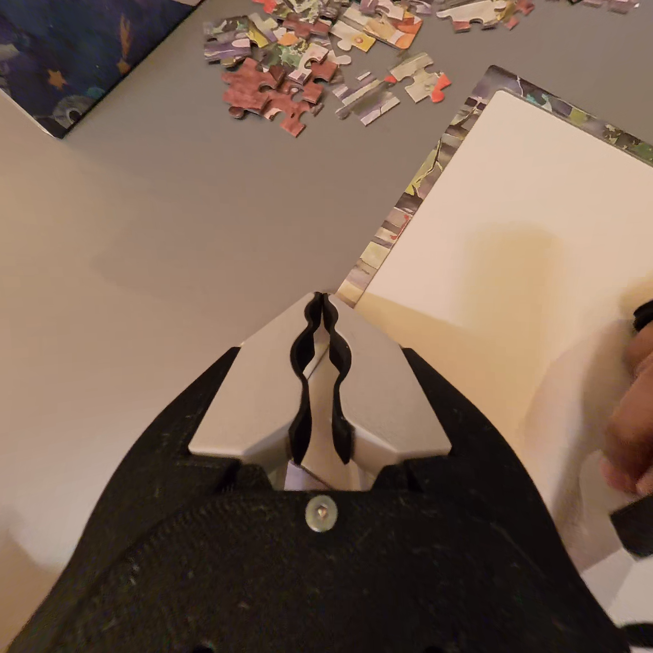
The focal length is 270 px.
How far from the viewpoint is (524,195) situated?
0.566 feet

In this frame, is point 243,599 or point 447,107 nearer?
point 243,599

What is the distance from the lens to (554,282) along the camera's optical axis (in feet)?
0.530

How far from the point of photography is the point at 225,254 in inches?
6.24

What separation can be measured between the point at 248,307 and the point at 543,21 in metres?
0.299

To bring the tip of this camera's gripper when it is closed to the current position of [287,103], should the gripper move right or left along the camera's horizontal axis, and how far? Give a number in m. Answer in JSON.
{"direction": "left", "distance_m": 0.026}

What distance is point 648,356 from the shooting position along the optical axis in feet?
0.419

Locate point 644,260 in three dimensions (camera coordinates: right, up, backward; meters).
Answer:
(0.192, 0.040, -0.166)

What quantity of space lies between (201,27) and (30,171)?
5.85 inches

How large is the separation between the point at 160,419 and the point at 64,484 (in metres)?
0.114

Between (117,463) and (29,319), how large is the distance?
92 millimetres

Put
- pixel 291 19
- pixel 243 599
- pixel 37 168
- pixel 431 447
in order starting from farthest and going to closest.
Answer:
pixel 291 19 > pixel 37 168 > pixel 431 447 > pixel 243 599

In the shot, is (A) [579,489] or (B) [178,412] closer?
(B) [178,412]

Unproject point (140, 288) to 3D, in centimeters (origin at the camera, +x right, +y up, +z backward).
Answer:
(-10.3, 2.1, -15.3)

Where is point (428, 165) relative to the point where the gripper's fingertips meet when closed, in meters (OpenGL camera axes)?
(0.065, 0.088, -0.022)

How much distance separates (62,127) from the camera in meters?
0.166

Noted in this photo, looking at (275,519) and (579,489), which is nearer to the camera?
(275,519)

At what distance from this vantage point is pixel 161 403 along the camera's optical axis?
141 mm

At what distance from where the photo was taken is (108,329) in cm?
14.7

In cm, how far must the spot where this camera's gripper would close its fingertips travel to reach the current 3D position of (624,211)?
19.7

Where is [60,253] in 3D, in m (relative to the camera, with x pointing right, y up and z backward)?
(-0.150, 0.041, -0.155)

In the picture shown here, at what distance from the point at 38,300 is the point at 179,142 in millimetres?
122

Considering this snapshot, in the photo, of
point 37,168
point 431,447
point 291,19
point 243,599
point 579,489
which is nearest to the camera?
point 243,599

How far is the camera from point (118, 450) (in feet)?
0.445

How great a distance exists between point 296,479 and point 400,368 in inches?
3.43

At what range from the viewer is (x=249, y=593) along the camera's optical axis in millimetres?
41

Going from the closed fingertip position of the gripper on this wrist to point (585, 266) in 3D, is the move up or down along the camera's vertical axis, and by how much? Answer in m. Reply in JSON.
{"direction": "up", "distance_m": 0.022}
